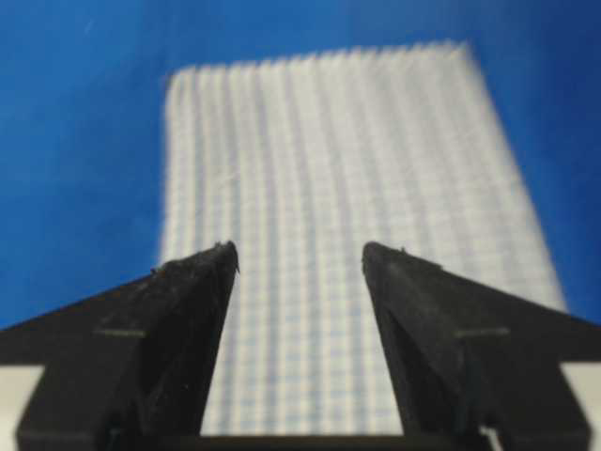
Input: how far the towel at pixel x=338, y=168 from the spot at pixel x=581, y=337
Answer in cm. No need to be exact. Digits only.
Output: 38
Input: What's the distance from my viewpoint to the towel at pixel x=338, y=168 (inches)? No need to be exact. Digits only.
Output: 18
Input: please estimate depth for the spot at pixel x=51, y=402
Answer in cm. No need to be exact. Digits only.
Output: 8
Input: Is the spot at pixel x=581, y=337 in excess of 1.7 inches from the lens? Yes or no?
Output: Yes.
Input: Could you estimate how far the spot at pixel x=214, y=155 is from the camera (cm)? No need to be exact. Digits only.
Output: 47
